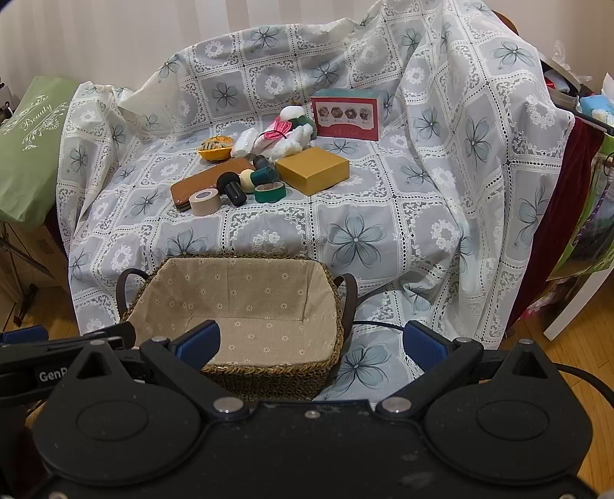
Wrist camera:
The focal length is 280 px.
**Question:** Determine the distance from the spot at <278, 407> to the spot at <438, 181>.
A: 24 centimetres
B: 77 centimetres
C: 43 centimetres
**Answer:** C

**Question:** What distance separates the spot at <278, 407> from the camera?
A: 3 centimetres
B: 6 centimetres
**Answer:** B

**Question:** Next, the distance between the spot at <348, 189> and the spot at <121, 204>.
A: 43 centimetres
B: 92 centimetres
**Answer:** A

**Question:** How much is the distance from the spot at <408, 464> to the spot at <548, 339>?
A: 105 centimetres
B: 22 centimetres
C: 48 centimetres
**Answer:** A

